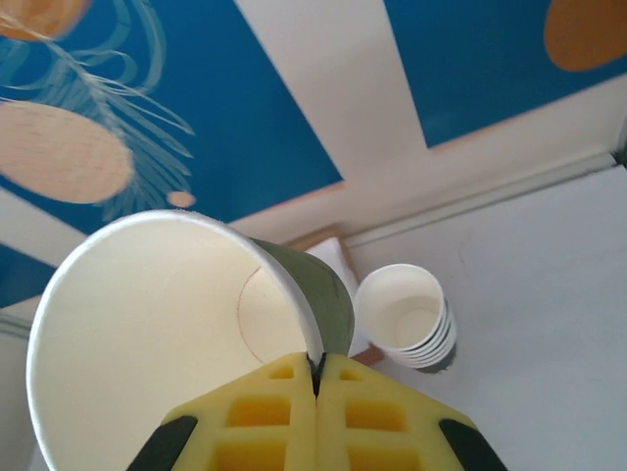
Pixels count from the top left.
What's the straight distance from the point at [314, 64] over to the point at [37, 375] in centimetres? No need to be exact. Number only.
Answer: 39
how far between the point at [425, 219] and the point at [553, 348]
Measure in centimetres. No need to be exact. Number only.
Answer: 26
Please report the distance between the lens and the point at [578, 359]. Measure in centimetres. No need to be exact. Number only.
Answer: 45
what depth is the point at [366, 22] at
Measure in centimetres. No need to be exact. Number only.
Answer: 38
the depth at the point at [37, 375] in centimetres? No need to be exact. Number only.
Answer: 11
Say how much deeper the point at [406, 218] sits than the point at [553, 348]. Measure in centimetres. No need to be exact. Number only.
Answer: 18
